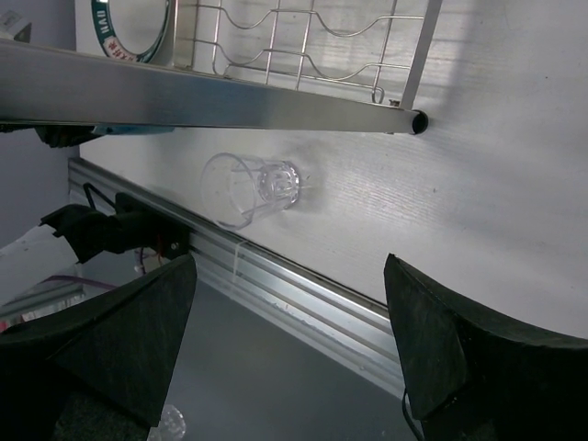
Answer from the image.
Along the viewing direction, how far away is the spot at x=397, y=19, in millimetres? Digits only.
336

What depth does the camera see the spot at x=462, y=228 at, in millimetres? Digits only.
340

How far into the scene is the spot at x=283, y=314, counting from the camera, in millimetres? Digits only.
490

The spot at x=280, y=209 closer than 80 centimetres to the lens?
yes

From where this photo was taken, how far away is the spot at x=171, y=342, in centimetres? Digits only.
12.3

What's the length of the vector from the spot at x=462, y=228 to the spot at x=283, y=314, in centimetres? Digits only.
26.1

